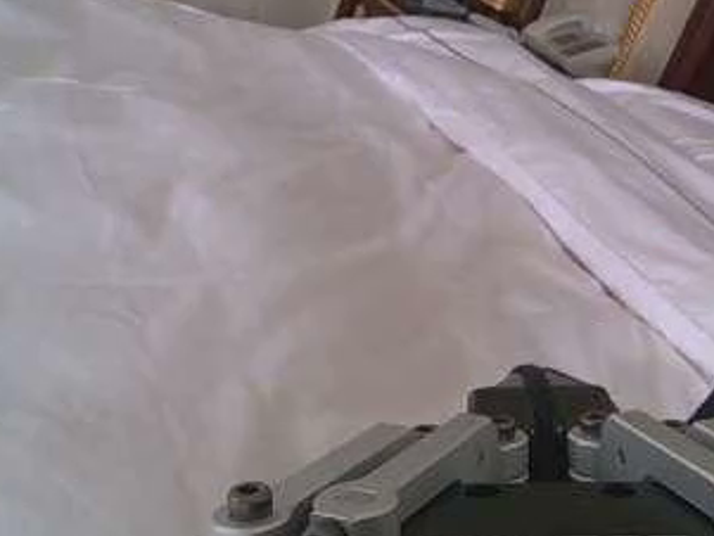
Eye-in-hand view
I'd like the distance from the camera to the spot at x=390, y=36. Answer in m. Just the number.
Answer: 1.619
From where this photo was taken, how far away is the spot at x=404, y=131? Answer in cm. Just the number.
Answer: 118.4
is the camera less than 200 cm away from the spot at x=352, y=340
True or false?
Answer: true
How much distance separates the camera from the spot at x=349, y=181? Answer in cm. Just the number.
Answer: 94.6
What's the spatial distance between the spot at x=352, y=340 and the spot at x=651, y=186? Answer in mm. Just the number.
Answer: 568
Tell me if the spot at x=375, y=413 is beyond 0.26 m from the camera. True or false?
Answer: true
